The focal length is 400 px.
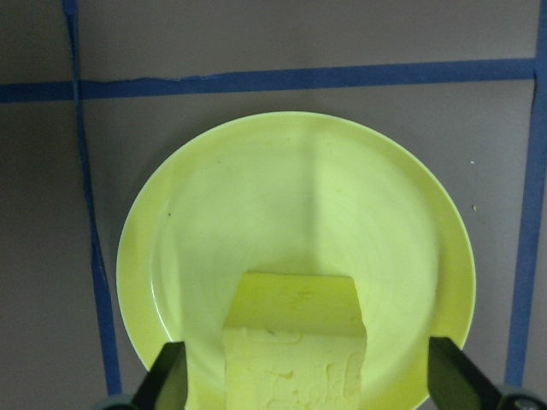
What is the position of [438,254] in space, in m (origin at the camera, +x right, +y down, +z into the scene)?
(0.090, 0.028, 0.220)

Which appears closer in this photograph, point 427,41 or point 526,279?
point 427,41

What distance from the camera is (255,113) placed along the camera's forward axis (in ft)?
0.72

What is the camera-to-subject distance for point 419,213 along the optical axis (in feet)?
0.71

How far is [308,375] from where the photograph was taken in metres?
0.18

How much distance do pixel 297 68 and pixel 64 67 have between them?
0.441 ft

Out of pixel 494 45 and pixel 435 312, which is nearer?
pixel 494 45

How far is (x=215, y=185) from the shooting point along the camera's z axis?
224mm

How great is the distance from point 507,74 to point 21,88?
0.27m

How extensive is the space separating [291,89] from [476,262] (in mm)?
146

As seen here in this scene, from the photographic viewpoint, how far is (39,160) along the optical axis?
0.24m

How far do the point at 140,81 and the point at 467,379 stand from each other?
209 millimetres

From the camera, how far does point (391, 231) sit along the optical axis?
0.22 m

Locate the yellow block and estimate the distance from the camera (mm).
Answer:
(296, 342), 174 mm

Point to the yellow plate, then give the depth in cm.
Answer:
(410, 213), 21.8 cm

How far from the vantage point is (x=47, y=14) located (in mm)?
222

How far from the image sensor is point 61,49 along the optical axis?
0.740 feet

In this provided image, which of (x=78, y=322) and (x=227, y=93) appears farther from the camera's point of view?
(x=78, y=322)

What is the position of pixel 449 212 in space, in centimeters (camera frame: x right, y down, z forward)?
(9.1, 0.4, 21.0)
